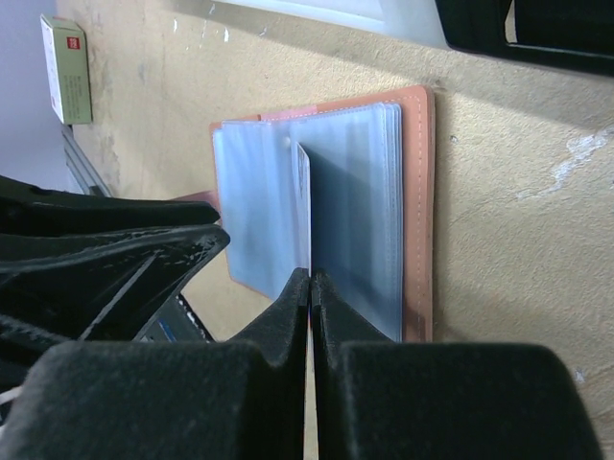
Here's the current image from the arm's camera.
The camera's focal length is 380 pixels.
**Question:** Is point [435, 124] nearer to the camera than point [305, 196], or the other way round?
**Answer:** It's point [435, 124].

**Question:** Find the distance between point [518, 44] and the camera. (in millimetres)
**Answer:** About 71 mm.

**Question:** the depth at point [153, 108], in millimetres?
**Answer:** 317 mm, roughly.

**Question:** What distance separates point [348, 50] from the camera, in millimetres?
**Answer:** Maybe 147 mm.

